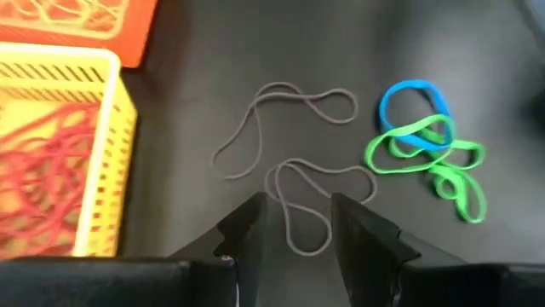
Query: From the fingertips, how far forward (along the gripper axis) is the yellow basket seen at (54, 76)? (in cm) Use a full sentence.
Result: The approach-axis offset between the TCP and the yellow basket seen at (54, 76) is 8.0 centimeters.
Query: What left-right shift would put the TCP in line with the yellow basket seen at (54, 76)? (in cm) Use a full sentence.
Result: The left/right displacement of the yellow basket seen at (54, 76) relative to the tool tip is 14.8 centimeters to the left.
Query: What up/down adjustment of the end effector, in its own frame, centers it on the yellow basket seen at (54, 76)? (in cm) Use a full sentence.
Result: The up/down move of the end effector in its own frame that lines it up with the yellow basket seen at (54, 76) is 4.4 centimeters up.
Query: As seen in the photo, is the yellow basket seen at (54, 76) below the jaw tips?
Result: No.
